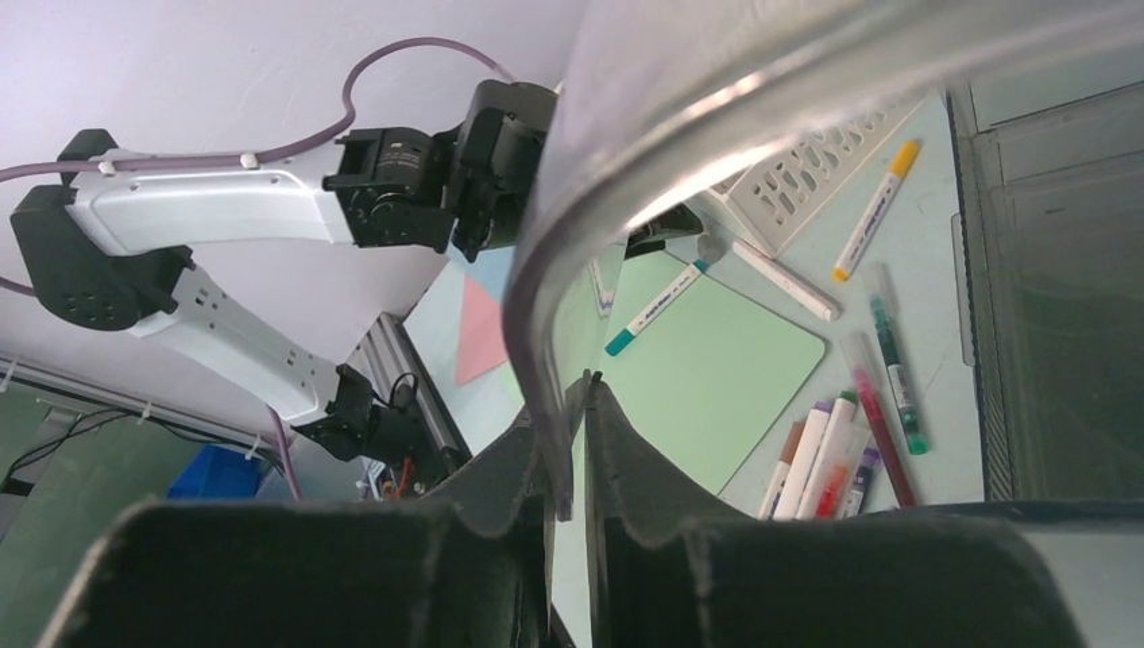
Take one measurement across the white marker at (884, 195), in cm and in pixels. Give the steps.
Actual size ≈ 12.5 cm
Edge pixels: (837, 280), (914, 142)
Size in pixels = sqrt((914 - 837)^2 + (280 - 142)^2) = 158 px
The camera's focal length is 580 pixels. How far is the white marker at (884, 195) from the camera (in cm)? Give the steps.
Depth = focal length * actual size / size in pixels = 580 * 12.5 / 158 = 45.9 cm
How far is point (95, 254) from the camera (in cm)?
40.3
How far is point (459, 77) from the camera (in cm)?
85.5
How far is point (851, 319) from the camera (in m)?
0.422
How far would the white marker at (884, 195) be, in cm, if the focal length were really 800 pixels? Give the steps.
Depth = focal length * actual size / size in pixels = 800 * 12.5 / 158 = 63.3 cm
